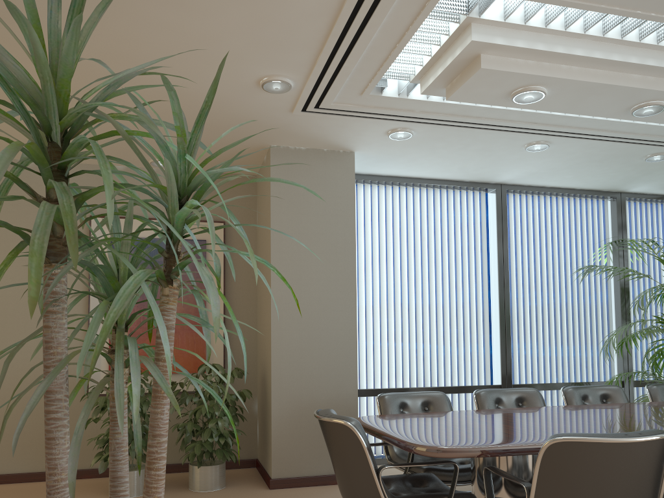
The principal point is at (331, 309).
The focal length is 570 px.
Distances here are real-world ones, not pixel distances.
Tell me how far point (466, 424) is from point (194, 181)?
8.94ft

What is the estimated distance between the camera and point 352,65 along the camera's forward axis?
3657mm

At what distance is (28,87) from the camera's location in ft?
3.61

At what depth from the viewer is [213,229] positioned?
980 millimetres

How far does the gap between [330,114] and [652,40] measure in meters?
2.19

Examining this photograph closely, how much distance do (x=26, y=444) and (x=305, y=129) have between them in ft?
12.6

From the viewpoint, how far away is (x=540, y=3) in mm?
3096

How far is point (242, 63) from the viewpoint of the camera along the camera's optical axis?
3646 mm

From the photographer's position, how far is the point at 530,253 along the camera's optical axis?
662 cm

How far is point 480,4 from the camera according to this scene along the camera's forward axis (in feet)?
10.3

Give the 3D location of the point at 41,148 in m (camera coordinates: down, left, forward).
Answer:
(-0.32, 0.58, 1.14)

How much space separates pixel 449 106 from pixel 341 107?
83 cm

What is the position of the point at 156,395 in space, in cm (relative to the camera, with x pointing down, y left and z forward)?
(18, 36, 118)

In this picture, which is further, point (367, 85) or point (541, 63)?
point (367, 85)

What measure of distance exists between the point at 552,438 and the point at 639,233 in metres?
5.68

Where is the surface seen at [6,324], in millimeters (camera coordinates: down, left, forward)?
(137, 3043, 5340)

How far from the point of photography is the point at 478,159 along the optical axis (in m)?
5.60

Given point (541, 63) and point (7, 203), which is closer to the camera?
point (541, 63)

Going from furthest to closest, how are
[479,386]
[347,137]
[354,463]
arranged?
[479,386], [347,137], [354,463]

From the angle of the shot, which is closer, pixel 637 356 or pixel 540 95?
pixel 540 95

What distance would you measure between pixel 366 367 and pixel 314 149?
7.58ft

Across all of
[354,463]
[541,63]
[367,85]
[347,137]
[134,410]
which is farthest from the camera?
[347,137]

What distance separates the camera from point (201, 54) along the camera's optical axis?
11.6ft
